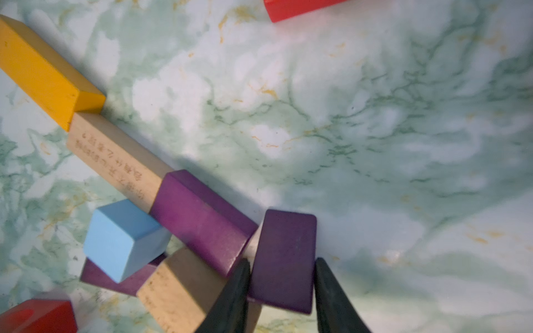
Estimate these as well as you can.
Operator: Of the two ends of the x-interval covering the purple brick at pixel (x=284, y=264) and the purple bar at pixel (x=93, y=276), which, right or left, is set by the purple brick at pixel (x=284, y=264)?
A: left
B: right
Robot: B: right
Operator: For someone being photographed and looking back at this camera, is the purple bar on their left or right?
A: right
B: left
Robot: A: right
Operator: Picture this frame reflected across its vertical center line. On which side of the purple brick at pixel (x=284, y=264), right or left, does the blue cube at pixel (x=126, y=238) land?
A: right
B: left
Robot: A: right
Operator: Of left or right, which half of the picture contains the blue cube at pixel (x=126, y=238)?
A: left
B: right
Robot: A: left
